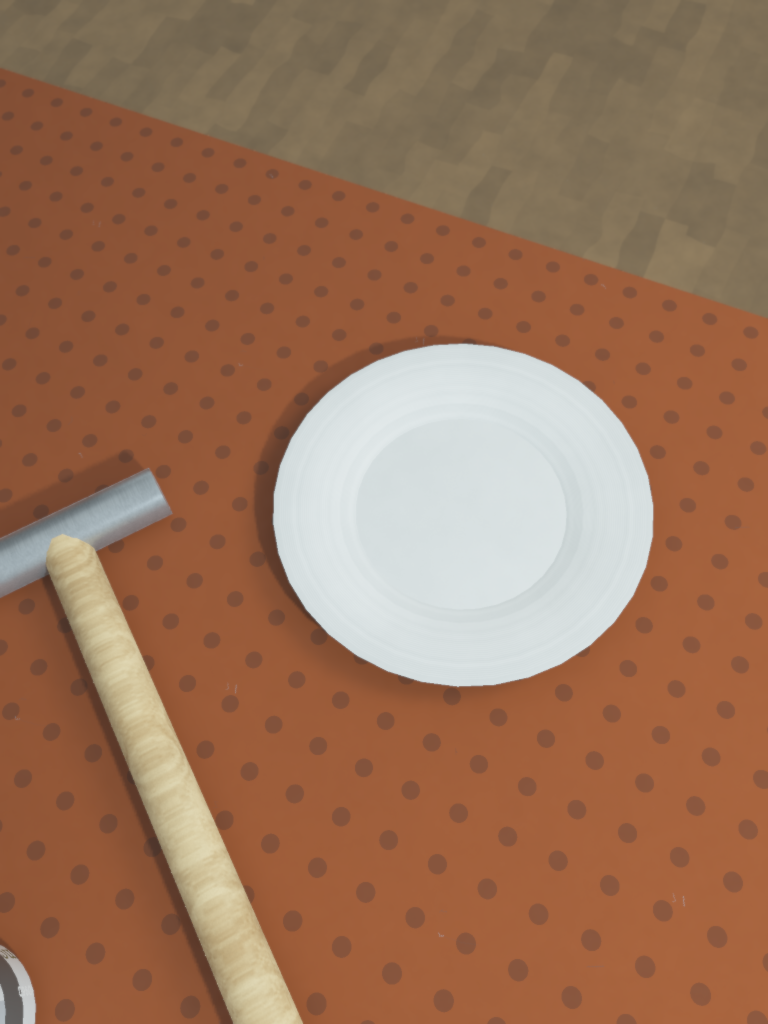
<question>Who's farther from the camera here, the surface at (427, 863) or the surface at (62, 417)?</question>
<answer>The surface at (62, 417).</answer>
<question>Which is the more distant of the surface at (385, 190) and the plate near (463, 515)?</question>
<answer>The surface at (385, 190).</answer>
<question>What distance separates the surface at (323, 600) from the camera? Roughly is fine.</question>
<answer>444 millimeters.</answer>
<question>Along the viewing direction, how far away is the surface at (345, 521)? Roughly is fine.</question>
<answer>470 millimeters.</answer>
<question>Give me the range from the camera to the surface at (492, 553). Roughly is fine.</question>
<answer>461 millimeters.</answer>
